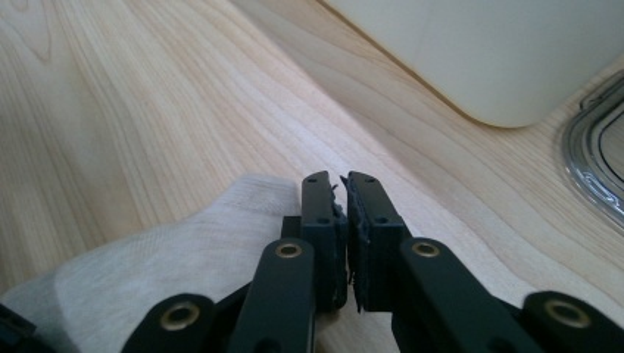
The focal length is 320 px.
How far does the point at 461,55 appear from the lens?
0.13m

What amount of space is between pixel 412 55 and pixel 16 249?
0.581 ft

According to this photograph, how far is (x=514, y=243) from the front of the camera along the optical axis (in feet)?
0.39

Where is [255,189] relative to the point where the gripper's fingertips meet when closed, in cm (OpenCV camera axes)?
(-2.9, -0.2, 0.0)

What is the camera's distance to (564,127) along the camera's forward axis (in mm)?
145

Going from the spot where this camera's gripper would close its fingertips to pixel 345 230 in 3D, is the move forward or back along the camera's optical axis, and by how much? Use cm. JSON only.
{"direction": "back", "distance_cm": 2.5}

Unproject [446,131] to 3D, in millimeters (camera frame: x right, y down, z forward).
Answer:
(60, -20, 143)

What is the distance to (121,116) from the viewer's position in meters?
0.14

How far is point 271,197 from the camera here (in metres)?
0.11

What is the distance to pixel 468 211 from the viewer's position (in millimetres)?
124

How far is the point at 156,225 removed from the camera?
0.379 feet

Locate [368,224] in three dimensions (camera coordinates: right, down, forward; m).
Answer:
(0.013, 0.011, 0.074)

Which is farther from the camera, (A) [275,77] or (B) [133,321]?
(A) [275,77]

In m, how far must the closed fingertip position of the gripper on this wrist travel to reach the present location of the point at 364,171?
0.03

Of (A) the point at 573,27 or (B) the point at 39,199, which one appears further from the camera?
(B) the point at 39,199

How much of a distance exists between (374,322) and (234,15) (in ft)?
0.56

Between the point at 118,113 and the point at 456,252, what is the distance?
0.15 metres

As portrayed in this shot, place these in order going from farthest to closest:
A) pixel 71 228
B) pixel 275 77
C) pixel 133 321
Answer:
pixel 275 77
pixel 71 228
pixel 133 321

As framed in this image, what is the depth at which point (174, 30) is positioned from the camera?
6.84 inches

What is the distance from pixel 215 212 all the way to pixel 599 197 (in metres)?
0.15

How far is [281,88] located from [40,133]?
10.8cm

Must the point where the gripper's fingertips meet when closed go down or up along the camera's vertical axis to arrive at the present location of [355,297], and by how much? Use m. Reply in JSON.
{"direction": "down", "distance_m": 0.028}

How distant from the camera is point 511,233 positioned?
0.394 feet

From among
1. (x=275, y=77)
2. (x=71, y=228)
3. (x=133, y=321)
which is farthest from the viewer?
(x=275, y=77)

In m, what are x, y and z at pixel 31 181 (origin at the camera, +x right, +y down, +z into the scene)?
(-0.112, 0.002, 0.128)

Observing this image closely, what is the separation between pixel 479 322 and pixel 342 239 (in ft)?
0.14

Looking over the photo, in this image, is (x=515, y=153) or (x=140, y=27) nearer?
(x=515, y=153)
